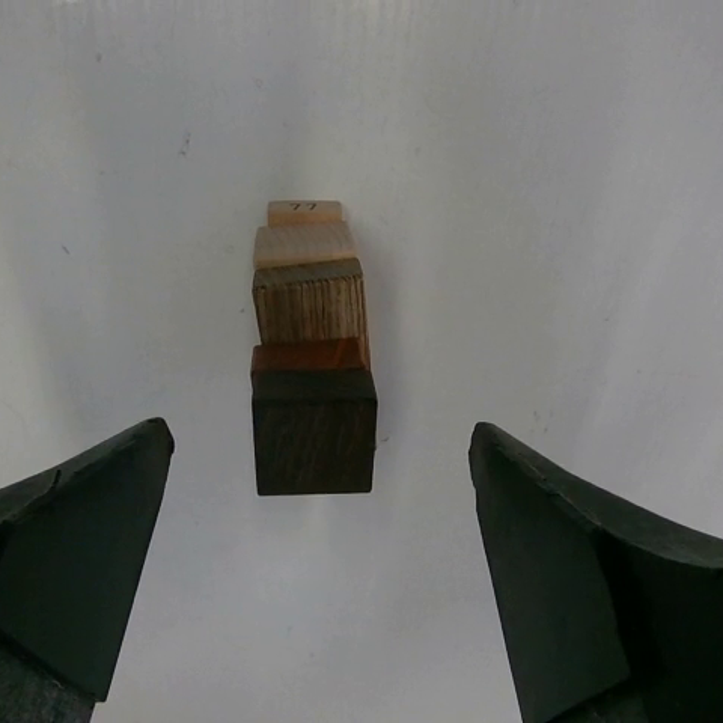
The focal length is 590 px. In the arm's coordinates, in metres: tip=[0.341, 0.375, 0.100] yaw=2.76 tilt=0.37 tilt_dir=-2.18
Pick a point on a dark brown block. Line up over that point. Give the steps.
Dark brown block: pixel (315, 428)
Where the gripper would land: (317, 431)
Error right in the picture ≈ 0.000 m
Error up in the picture ≈ 0.003 m
Picture right, in the arm's axes = (cos(yaw), sin(yaw)) = (cos(2.76), sin(2.76)) = (-0.928, 0.372)
Picture up, in the arm's axes = (-sin(yaw), cos(yaw)) = (-0.372, -0.928)
Move = error right × picture right + error up × picture up = 0.000 × (-0.928, 0.372) + 0.003 × (-0.372, -0.928) = (-0.001, -0.003) m
Goal = tip + move = (0.341, 0.375) + (-0.001, -0.003) = (0.340, 0.372) m
Distance to move = √((-0.001)² + (-0.003)²) = 0.003 m
Already lined up (within 0.02 m)? 0.003 < 0.02, so yes
